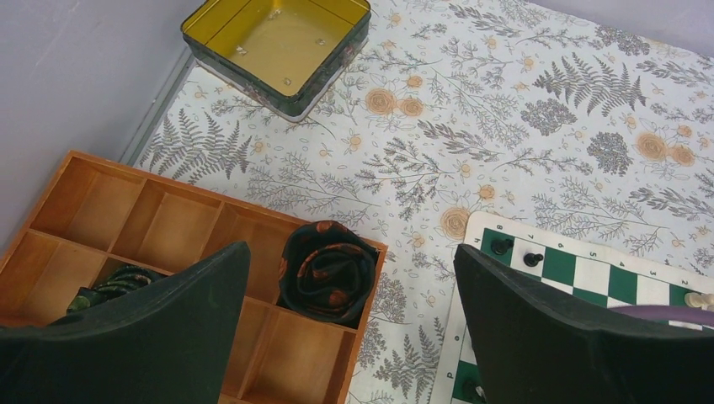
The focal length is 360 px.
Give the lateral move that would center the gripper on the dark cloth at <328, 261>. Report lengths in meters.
Left 0.026 m.
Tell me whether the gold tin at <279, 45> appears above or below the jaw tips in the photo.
Above.
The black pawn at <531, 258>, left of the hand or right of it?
Right.
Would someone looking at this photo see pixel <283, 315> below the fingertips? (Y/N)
Y.
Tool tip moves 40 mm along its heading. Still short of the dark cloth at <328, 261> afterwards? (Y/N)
Y.
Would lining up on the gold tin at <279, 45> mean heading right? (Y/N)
N.
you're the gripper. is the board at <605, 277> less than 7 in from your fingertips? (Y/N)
N.
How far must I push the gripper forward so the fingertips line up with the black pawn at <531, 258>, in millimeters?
135 mm.
